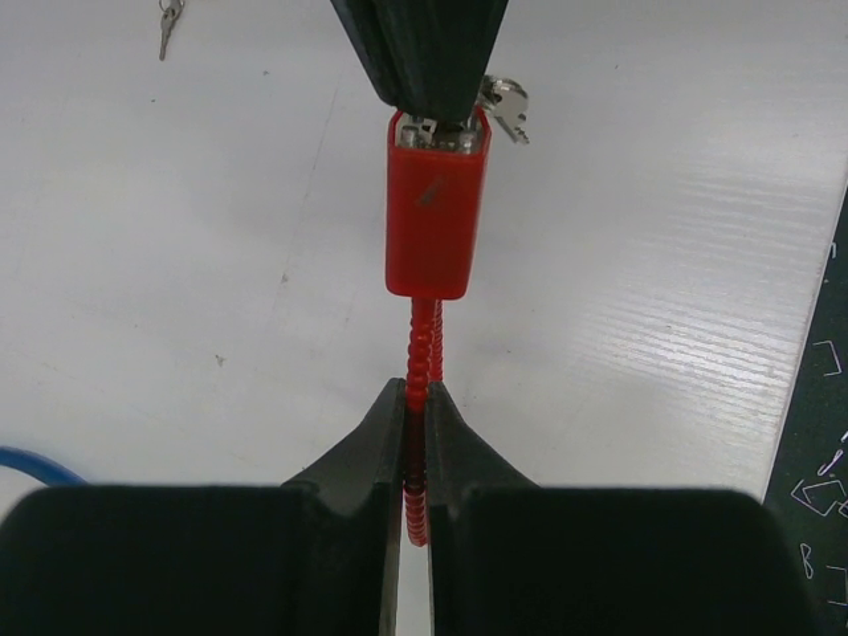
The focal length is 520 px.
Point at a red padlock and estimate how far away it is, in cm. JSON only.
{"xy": [437, 164], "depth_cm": 8.7}
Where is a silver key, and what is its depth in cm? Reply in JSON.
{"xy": [505, 100], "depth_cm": 10.2}
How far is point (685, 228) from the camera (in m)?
0.207
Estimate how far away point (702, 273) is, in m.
0.202
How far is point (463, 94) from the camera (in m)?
0.084
